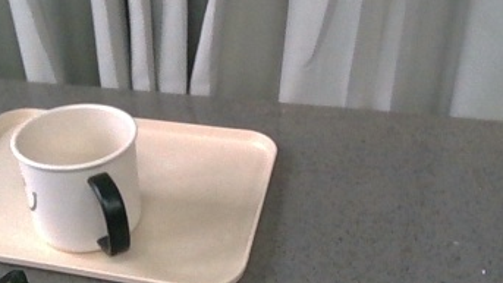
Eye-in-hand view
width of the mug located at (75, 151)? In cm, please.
The mug located at (75, 151) measures 8.4 cm across.

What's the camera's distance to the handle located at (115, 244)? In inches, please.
Looking through the camera, the handle located at (115, 244) is about 16.7 in away.

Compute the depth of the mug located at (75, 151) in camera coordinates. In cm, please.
The range from the camera to the mug located at (75, 151) is 49.4 cm.

